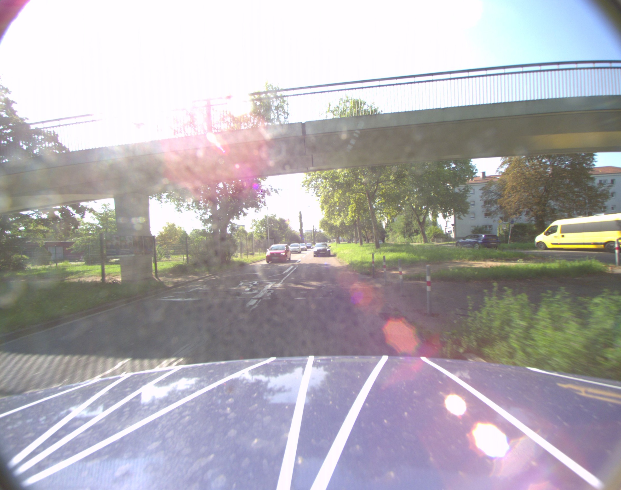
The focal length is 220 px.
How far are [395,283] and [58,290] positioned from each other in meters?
12.6

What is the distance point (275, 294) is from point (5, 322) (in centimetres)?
572

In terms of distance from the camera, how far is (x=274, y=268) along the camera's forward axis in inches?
571

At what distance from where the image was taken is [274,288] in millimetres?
8030

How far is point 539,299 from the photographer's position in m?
5.81

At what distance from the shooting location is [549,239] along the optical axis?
17291 mm

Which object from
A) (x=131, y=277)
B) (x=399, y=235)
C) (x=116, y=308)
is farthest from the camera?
(x=399, y=235)

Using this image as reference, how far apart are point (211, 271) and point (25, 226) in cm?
1421

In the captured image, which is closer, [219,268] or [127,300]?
[127,300]

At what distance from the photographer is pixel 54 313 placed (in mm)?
4847

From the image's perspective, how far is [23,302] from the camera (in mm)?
5556

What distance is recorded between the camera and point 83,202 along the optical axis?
10009 mm

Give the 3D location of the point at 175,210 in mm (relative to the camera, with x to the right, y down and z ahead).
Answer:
(-11049, -2995, 17759)

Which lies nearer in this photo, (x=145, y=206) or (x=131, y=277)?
(x=131, y=277)

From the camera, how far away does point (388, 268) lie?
40.1 feet

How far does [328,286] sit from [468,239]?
52528 millimetres

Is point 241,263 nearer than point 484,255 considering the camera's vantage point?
No

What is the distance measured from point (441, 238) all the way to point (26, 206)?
189ft

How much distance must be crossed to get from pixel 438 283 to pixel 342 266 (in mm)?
9394

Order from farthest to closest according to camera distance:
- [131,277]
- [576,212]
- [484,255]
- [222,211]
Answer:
[576,212] > [222,211] > [484,255] > [131,277]

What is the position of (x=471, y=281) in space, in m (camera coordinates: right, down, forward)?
(5.39, 1.13, 7.34)

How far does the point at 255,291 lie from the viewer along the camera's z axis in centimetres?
771

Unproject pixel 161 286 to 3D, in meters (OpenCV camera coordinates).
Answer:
(-5.63, 1.45, 8.18)
